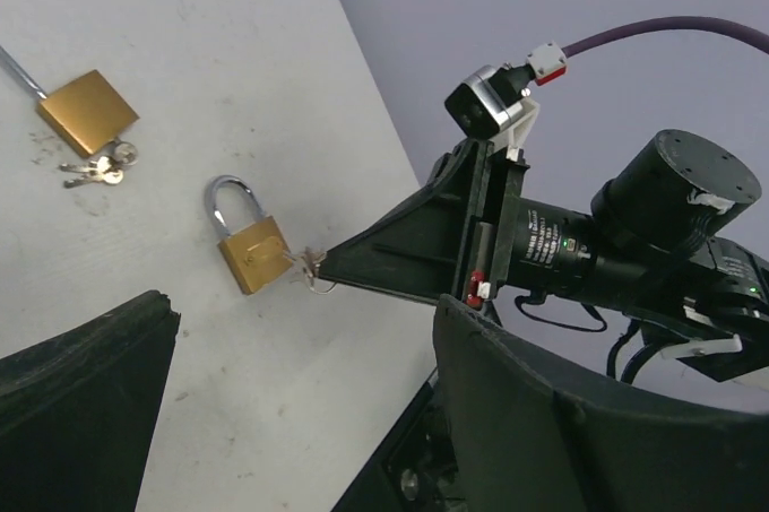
Along the line the hand is pointing, how far ahead of the fingertips does the padlock at (x=253, y=249) lie? [m] Just the number.
Answer: 0.18
Determine the left-right offset of the padlock at (x=253, y=249) from the fingertips. [m] Just the number. Count left as positive.
Answer: 0.05
